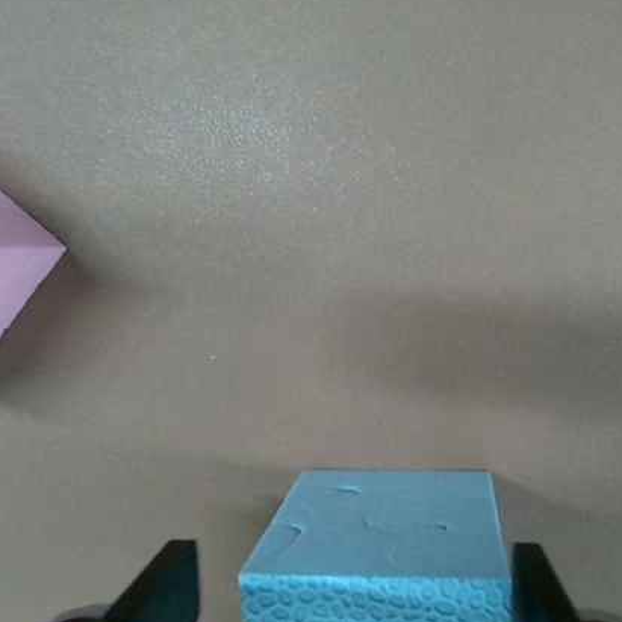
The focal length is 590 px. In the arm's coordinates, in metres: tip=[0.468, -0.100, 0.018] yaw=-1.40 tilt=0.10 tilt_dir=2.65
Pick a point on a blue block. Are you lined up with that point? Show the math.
Blue block: pixel (379, 597)
Spot straight below the gripper: (353, 580)
Error right in the picture: about 0.010 m
Error up in the picture: about 0.017 m, after correcting for the viewing angle (in raw pixels, the point is below the landing spot)
Picture right, in the arm's axes = (cos(yaw), sin(yaw)) = (cos(-1.40), sin(-1.40)) = (0.170, -0.985)
Picture up, in the arm's axes = (-sin(yaw), cos(yaw)) = (0.985, 0.170)
Move = error right * picture right + error up * picture up = 0.010 * (0.170, -0.985) + 0.017 * (0.985, 0.170) = (0.018, -0.007) m
New position = tip + move = (0.468, -0.100) + (0.018, -0.007) = (0.486, -0.107) m
Length of the move = sqrt(0.018^2 + (-0.007)^2) = 0.019 m
Lined up (within 0.02 m)? 0.019 < 0.02, so yes
